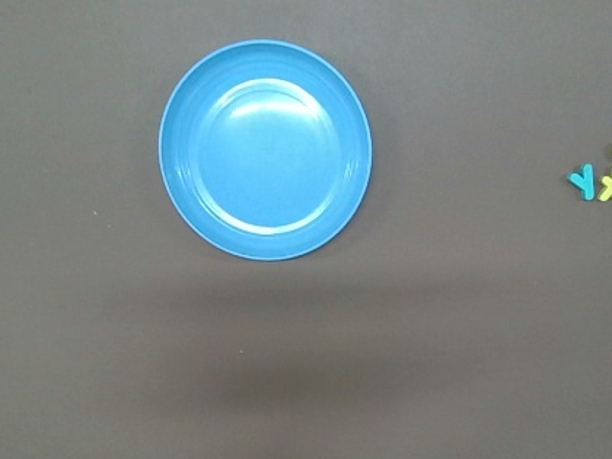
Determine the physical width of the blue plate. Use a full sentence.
Edge to edge, the blue plate spans 0.197 m.
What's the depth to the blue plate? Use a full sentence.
The range from the camera to the blue plate is 0.532 m.
